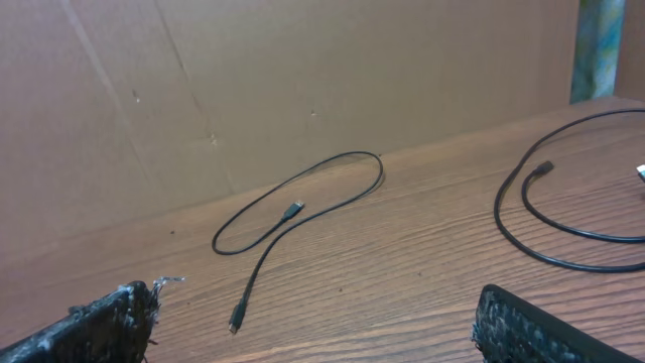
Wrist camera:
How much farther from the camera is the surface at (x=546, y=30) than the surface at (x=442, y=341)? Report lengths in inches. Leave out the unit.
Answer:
11.1
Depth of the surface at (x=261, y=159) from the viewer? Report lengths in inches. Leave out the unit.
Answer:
24.9
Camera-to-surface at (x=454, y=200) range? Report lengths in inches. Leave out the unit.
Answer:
17.2
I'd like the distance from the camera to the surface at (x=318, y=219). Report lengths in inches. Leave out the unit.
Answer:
19.1
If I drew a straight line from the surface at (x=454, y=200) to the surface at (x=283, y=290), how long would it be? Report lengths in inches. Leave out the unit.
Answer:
9.9
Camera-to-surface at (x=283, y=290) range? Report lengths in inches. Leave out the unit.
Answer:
14.6
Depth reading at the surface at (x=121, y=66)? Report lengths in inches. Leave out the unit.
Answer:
21.8
